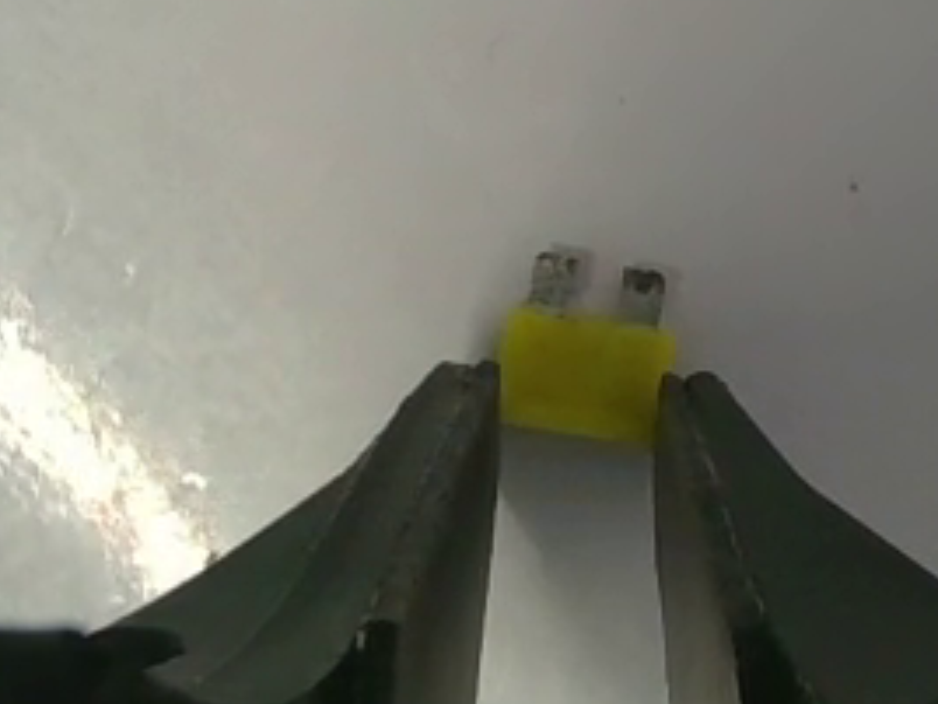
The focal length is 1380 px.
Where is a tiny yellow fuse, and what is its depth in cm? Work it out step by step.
Location: (579, 373)
Edge pixels: (501, 330), (674, 359)
Apparent size = √((674 − 501)² + (359 − 330)²) = 175 px
Physical size ≈ 1.9 cm
Distance from the camera = focal length × physical size / apparent size = 1380 × 1.9 / 175 = 15.0 cm
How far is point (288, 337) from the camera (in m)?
0.152
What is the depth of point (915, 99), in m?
0.147
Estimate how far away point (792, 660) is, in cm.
7.1
